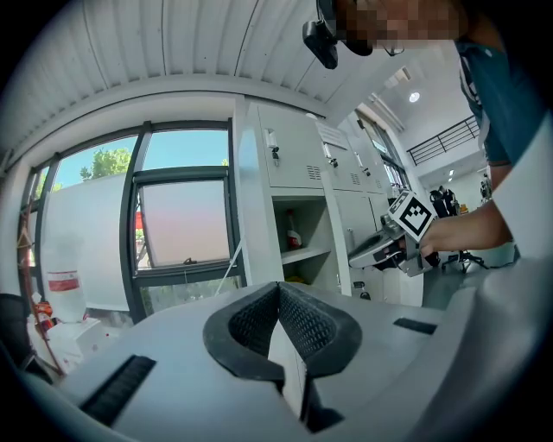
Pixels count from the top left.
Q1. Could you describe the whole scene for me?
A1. This is a wide, round-edged view of a bright indoor space with dark-framed windows, white lockers and a ribbed white ceiling. A dark gripper sits in the foreground over a pale grey surface. On the right, a person in a teal shirt has a hand near a device carrying a black-and-white square marker.

Q2. For this image, determine the depth of the point near (293, 232). Tell me briefly.
A2. It's roughly 75.2 centimetres from the lens.

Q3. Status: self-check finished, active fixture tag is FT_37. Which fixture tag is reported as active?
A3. The active fixture tag is FT_37.

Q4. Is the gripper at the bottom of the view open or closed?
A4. The gripper looks mostly closed, with its dark fingers meeting at the far tips.

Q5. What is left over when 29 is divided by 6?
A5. A remainder of 5

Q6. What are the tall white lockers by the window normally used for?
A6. They are normally used for storing belongings or supplies behind closed doors.

Q7. What's the z-distance of point (318, 108) from the camera? Tell me briefly.
A7. I'd say 137.1 centimetres.

